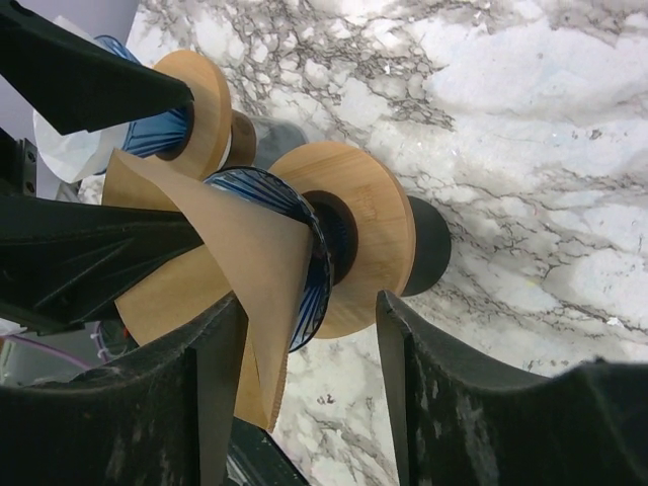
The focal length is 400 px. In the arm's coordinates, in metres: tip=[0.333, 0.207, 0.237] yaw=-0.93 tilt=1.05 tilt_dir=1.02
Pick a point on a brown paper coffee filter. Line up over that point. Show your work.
Brown paper coffee filter: at (255, 250)
Where the gripper would land: (464, 281)
Gap right in the image ≈ -0.018 m
Gap up in the image ≈ 0.018 m
Image right, in the arm's axes = (cos(yaw), sin(yaw)) = (cos(-0.93), sin(-0.93)) = (0.598, -0.802)
Image up, in the arm's axes = (-sin(yaw), cos(yaw)) = (0.802, 0.598)
Move = gap right · image right + gap up · image up = -0.018 · (0.598, -0.802) + 0.018 · (0.802, 0.598) = (0.004, 0.025) m
New position = tip + move = (0.333, 0.207) + (0.004, 0.025) = (0.337, 0.232) m
Distance to move = √(0.004² + 0.025²) = 0.025 m
Lined up before moving (within 0.02 m)? 0.025 ≥ 0.02, so no
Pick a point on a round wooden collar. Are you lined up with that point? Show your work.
Round wooden collar: at (334, 167)
Where the gripper would land: (464, 281)
Gap right in the image ≈ -0.035 m
Gap up in the image ≈ 0.071 m
Image right, in the arm's axes = (cos(yaw), sin(yaw)) = (cos(-0.93), sin(-0.93)) = (0.598, -0.802)
Image up, in the arm's axes = (-sin(yaw), cos(yaw)) = (0.802, 0.598)
Move = gap right · image right + gap up · image up = -0.035 · (0.598, -0.802) + 0.071 · (0.802, 0.598) = (0.036, 0.071) m
New position = tip + move = (0.333, 0.207) + (0.036, 0.071) = (0.369, 0.278) m
Distance to move = √(0.036² + 0.071²) = 0.080 m
Lined up (within 0.02 m)? 0.080 ≥ 0.02, so no
